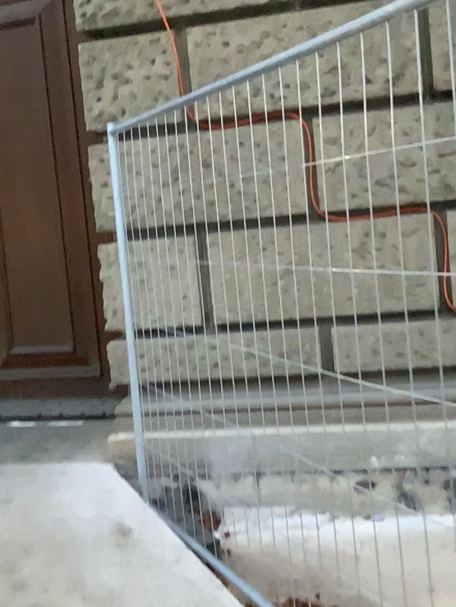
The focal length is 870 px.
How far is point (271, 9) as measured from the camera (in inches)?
160

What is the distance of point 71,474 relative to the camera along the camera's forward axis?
4.34 m

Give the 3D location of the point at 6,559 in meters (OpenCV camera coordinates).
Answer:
(-0.86, 0.99, 3.41)

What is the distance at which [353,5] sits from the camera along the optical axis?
3978 millimetres

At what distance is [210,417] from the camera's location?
11.1ft

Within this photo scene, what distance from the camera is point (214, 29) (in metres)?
4.11

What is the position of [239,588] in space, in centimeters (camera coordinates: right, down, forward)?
(4, 100, 311)

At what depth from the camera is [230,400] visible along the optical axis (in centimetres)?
326

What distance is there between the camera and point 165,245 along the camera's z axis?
11.3 feet

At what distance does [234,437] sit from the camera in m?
3.34

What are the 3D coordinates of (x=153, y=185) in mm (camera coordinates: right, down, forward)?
(-301, -478, 3460)

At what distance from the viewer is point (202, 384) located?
3.42 meters
